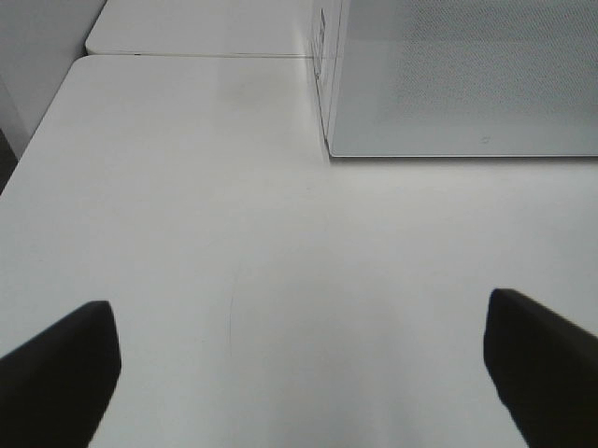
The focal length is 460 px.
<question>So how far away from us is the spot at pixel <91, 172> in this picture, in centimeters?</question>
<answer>It's roughly 50.9 cm from the lens.</answer>
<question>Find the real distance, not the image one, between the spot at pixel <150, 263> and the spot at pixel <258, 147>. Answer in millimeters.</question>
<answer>Roughly 192 mm in a straight line.</answer>
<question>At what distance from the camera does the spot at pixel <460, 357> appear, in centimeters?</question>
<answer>Roughly 37.4 cm from the viewpoint.</answer>
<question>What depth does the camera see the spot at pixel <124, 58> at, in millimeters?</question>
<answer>Its depth is about 674 mm.</answer>
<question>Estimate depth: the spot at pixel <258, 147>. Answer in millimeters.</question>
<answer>Around 546 mm.</answer>
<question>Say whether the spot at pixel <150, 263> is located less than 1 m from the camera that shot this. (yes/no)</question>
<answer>yes</answer>
